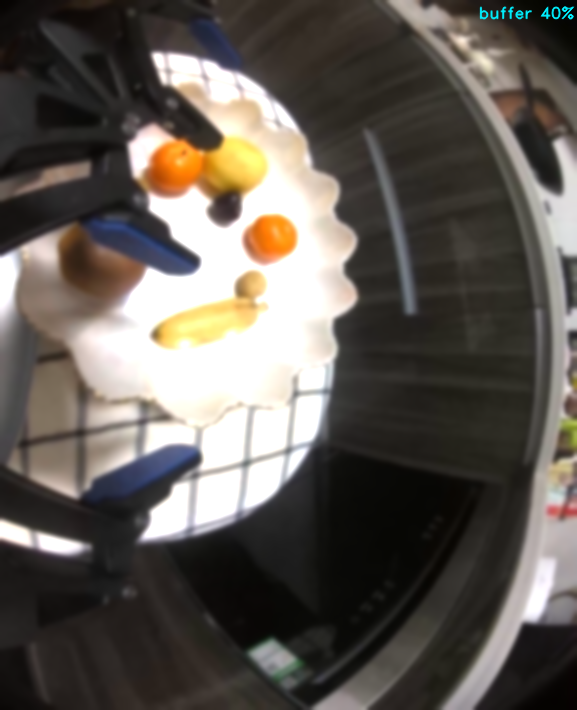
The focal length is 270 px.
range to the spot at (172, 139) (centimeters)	18
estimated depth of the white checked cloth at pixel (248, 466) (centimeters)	26
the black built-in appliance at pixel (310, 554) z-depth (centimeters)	40
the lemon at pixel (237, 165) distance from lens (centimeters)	18
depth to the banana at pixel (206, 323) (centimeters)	20
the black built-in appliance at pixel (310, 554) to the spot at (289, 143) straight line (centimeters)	60
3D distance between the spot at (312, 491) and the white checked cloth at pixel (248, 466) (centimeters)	44
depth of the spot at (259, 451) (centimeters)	27
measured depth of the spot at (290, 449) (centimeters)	29
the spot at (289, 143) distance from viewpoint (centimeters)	21
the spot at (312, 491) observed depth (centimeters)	62
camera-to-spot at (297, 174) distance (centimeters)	24
